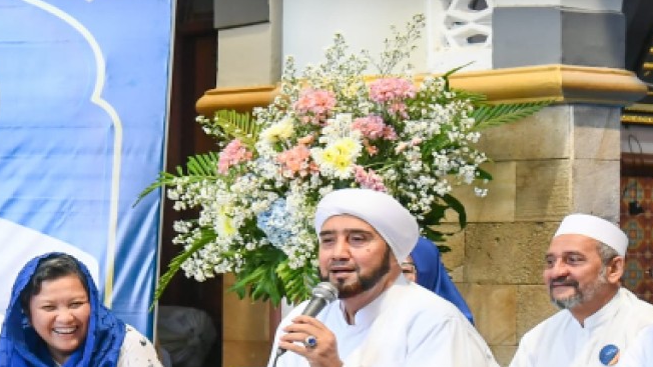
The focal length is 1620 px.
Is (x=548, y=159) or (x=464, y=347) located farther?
(x=548, y=159)

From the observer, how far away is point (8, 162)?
24.1 ft

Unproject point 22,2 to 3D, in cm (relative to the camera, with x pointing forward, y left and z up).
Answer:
(744, 140, 84)

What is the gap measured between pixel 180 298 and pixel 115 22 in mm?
2610

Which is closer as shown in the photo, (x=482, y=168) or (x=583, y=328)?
(x=583, y=328)

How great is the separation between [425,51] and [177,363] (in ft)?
8.90

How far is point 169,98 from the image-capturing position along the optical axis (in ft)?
23.4

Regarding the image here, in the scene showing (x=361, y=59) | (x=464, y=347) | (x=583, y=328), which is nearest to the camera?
(x=464, y=347)

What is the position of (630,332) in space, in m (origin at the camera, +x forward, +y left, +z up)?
(5.48, -1.01, -0.50)

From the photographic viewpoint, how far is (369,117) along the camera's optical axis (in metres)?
5.94

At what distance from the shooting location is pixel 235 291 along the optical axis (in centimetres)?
655

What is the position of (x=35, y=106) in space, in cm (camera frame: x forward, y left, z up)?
(733, 132, 35)

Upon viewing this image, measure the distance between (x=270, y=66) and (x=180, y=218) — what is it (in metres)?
2.32

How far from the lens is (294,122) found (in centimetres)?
603

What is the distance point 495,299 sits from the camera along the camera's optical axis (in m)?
6.77

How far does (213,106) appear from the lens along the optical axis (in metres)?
7.55

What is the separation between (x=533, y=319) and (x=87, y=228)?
6.50ft

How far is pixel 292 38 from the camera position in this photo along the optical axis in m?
7.42

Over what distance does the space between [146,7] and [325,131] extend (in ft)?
5.63

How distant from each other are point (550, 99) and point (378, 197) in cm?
206

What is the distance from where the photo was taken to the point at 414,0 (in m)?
7.10

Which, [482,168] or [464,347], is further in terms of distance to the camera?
[482,168]

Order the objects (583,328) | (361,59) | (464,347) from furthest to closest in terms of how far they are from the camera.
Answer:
(361,59)
(583,328)
(464,347)
